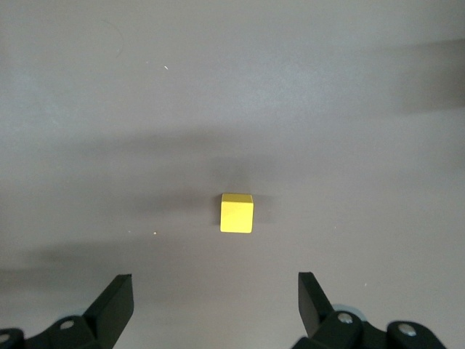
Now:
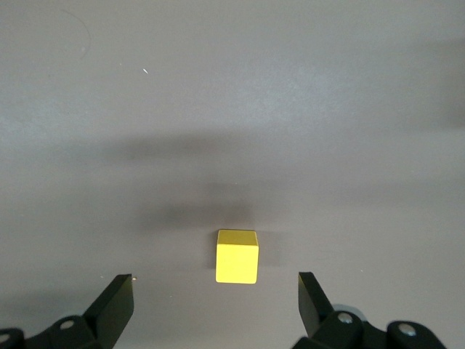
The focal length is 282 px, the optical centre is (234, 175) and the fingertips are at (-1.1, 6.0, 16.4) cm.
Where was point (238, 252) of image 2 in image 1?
[237, 208]
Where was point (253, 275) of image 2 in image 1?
[249, 226]
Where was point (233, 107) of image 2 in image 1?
[234, 96]
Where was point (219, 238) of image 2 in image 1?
[222, 198]
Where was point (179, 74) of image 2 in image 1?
[193, 70]
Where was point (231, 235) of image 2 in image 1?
[232, 196]
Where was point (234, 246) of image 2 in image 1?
[234, 203]
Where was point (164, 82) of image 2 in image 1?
[181, 76]
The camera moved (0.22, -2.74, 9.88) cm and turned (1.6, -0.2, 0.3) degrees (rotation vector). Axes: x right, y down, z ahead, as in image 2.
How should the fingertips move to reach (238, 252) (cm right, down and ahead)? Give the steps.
Match in image 1: (237, 208)
Lens distortion: small
Corrected for the turn = (237, 208) rotated by (-1.6, 0.2, -0.3) degrees = (238, 216)
Shift in y = 216 - 252 = -36 px
Pixels from centre = 216 - 175 = 41 px
Depth = (focal length × move down - pixels from centre × move ahead) / shift = (282 × (-2.74) - 41 × 9.88) / (-36) = (-772.68 - 405.08) / (-36) = -1177.76 / (-36) = 32.7 cm
Right of the camera = (x - centre x) × depth / focal length = (238 - 234) × 32.7 / 282 = 0.5 cm
Down from the camera = (y - centre y) × depth / focal length = (252 - 175) × 32.7 / 282 = 8.9 cm
Offset = (right, down, depth) - fingertips = (0.5, 8.9, 32.7) - (-1.1, 6.0, 16.4) = (1.6, 2.9, 16.3) cm
Between the fingers? no
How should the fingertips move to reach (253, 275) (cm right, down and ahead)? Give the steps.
Match in image 1: (249, 226)
Lens distortion: small
Corrected for the turn = (249, 226) rotated by (-1.6, 0.2, -0.3) degrees = (250, 234)
Shift in y = 234 - 275 = -41 px
Pixels from centre = 234 - 175 = 59 px
Depth = (focal length × move down - pixels from centre × move ahead) / shift = (282 × (-2.74) - 59 × 9.88) / (-41) = (-772.68 - 582.92) / (-41) = -1355.6 / (-41) = 33.1 cm
Right of the camera = (x - centre x) × depth / focal length = (253 - 234) × 33.1 / 282 = 2.2 cm
Down from the camera = (y - centre y) × depth / focal length = (275 - 175) × 33.1 / 282 = 11.7 cm
Offset = (right, down, depth) - fingertips = (2.2, 11.7, 33.1) - (-1.1, 6.0, 16.4) = (3.3, 5.7, 16.7) cm
Between the fingers? no
